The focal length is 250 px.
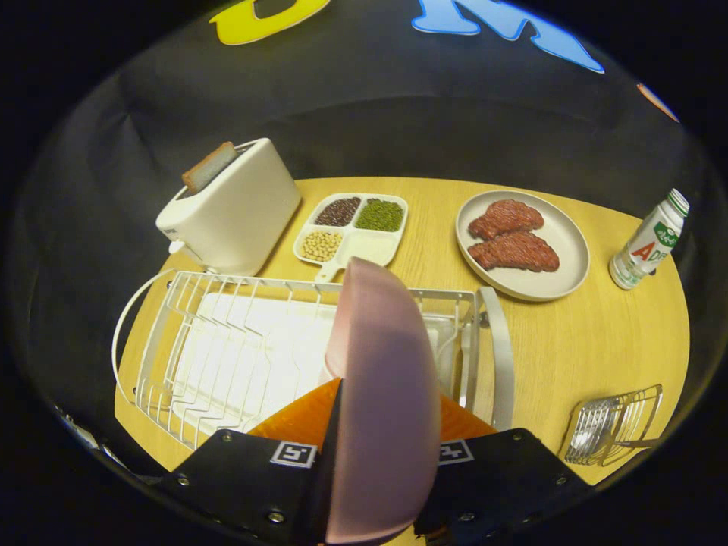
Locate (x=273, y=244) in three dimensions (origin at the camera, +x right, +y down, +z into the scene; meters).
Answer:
(-0.141, -0.052, 0.369)

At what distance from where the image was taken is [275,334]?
27.2cm

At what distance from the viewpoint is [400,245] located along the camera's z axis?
1.100 feet

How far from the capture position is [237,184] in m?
0.286

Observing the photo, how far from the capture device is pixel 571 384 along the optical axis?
168 millimetres

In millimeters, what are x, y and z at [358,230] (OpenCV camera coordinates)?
(-8, -68, 347)

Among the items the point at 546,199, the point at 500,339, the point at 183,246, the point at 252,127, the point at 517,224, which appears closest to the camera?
the point at 500,339

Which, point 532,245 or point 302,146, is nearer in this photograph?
point 532,245

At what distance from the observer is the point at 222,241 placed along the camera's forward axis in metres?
0.280

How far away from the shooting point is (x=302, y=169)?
53.4cm

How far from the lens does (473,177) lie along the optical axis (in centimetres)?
44.7

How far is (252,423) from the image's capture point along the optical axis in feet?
0.672

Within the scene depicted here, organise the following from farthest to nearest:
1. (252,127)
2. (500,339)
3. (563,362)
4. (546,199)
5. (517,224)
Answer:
(252,127) → (546,199) → (517,224) → (563,362) → (500,339)

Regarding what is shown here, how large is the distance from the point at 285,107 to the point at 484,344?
0.587m

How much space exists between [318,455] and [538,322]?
268 millimetres

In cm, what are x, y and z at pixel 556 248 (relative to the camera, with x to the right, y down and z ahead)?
(26.9, -4.4, 27.1)

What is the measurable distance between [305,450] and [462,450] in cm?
5.3

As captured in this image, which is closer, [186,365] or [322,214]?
[186,365]

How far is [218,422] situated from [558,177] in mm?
737

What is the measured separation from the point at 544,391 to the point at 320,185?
21.24 inches

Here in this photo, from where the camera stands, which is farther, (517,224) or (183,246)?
(517,224)

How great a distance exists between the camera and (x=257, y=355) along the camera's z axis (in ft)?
0.846

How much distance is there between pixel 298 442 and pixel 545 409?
243 mm
